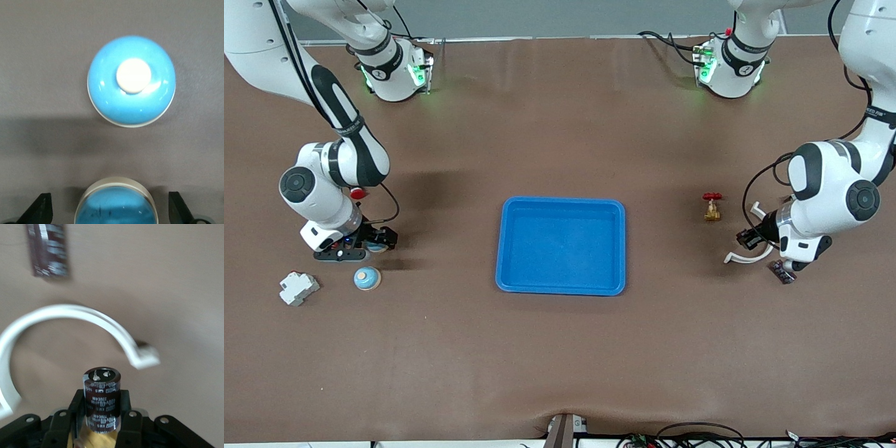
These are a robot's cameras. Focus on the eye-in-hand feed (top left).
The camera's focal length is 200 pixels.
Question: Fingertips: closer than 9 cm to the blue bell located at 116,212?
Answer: Yes.

